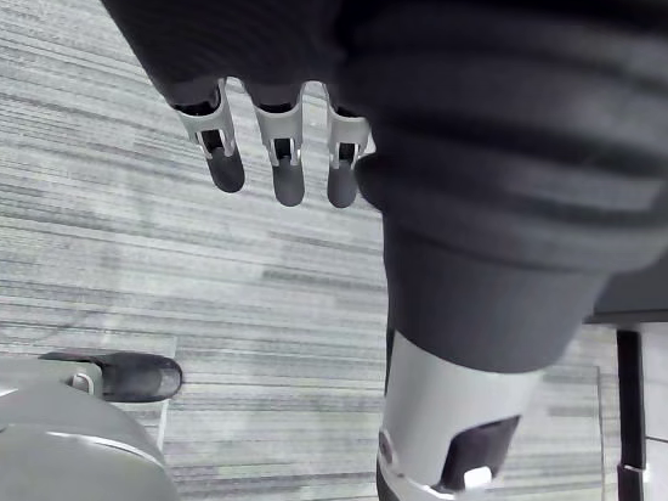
### The surface at (79, 95) is how far from the camera (millimetres)? Roughly is fine.
approx. 588 millimeters

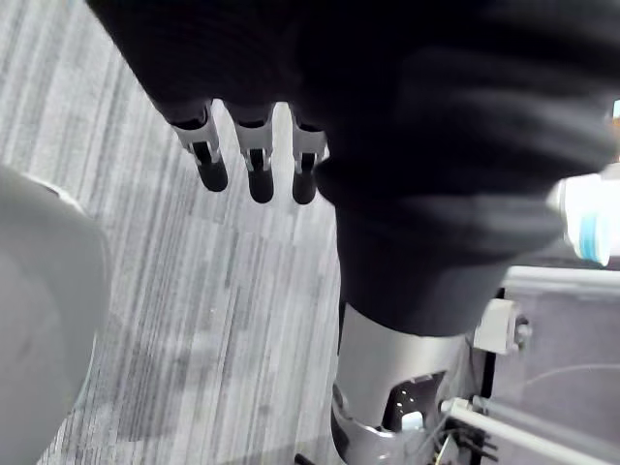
### The surface at (134, 103) is how far from the camera (millimetres)? Roughly is fine.
approx. 531 millimeters

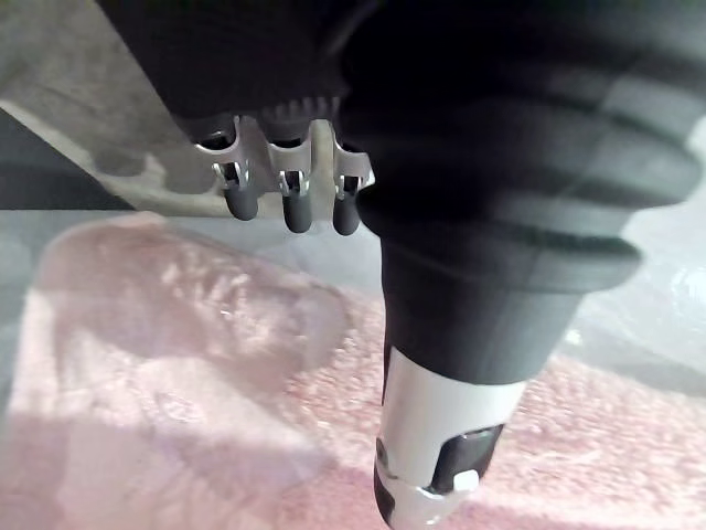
### The surface at (170, 34) is how far from the camera (millimetres)? Roughly is fine.
approx. 77 millimeters

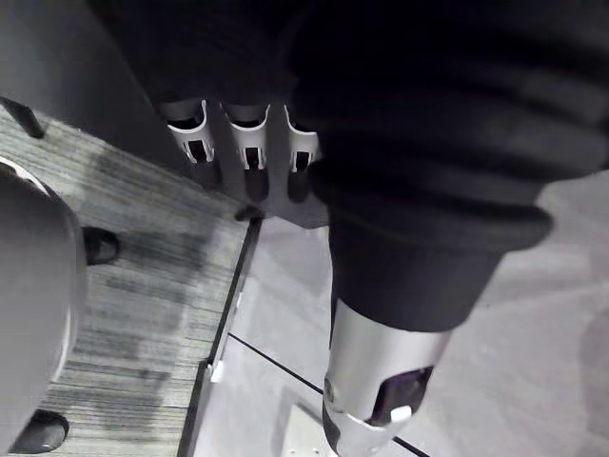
### The surface at (188, 149) is how far from the camera (millimetres)? Roughly is fine.
approx. 137 millimeters

